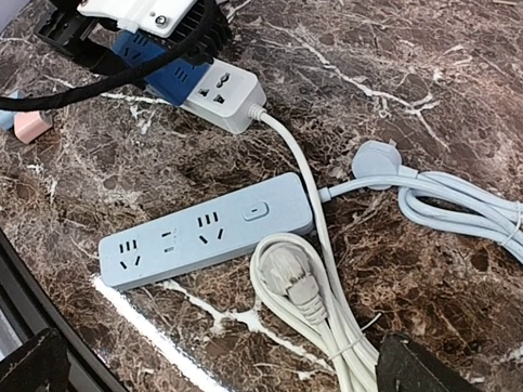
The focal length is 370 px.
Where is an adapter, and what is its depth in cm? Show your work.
Location: (219, 230)
Opposite edges: (193, 206), (213, 265)
Size in the image = sqrt((213 - 193)^2 + (265 - 206)^2) = 62 px
Actual size: about 4.7 cm
Depth = focal length * actual size / size in the image = 370 * 4.7 / 62 = 28.0 cm
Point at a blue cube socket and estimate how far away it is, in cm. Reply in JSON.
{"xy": [173, 81], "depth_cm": 30.6}
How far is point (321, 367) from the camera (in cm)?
22.9
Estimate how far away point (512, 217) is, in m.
0.202
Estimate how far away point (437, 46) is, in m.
0.306
